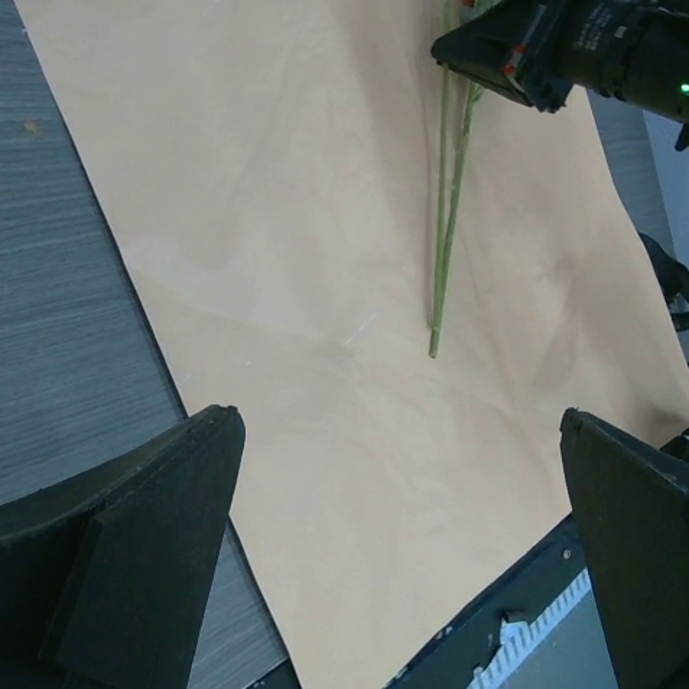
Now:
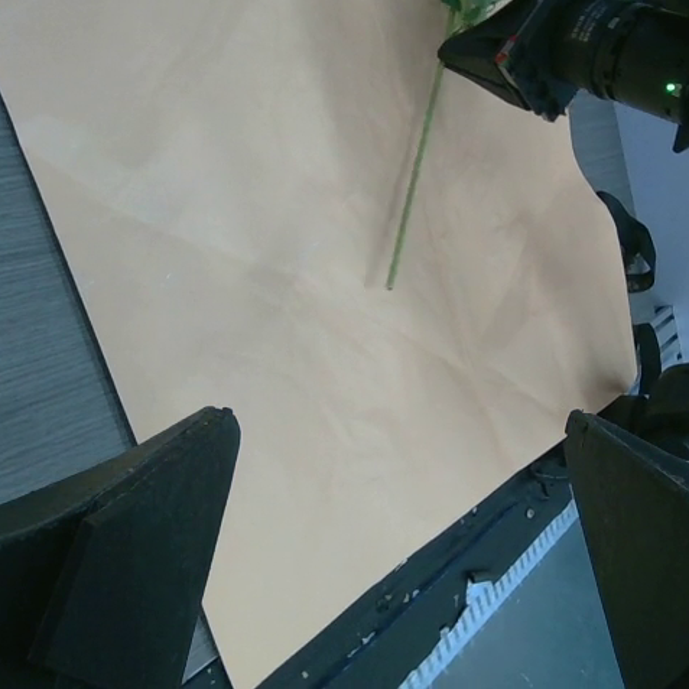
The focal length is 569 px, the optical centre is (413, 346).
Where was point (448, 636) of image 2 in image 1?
[481, 676]
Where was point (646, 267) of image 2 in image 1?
[687, 307]
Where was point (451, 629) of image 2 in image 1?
[485, 668]
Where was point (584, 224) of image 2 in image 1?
[621, 265]
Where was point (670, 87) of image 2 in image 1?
moved
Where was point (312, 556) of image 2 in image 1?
[347, 588]
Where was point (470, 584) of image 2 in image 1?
[504, 623]
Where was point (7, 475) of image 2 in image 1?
hidden
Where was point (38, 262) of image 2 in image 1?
[107, 307]
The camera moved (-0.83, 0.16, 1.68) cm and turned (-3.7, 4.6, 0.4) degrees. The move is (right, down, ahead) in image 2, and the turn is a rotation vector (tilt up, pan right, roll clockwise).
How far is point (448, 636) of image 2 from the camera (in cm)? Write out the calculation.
In image 1: (481, 676)
Lens distortion: small
Without the rotation = (481, 676) rotated by (3.7, -4.6, -0.4) degrees = (436, 626)
Shift in x = 436 − 448 = -12 px
Pixels from centre = 436 − 413 = 23 px
Depth = (focal length × move right − pixels from centre × move ahead) ÷ shift = (569 × (-0.83) − 23 × 1.68) ÷ (-12) = (-472.27 − 38.64) ÷ (-12) = -510.91 ÷ (-12) = 42.6 cm
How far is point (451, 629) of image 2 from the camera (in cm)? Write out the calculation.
In image 1: (485, 668)
Lens distortion: small
Without the rotation = (485, 668) rotated by (3.7, -4.6, -0.4) degrees = (439, 619)
Shift in x = 439 − 451 = -12 px
Pixels from centre = 439 − 413 = 26 px
Depth = (focal length × move right − pixels from centre × move ahead) ÷ shift = (569 × (-0.83) − 26 × 1.68) ÷ (-12) = (-472.27 − 43.68) ÷ (-12) = -515.95 ÷ (-12) = 43.0 cm
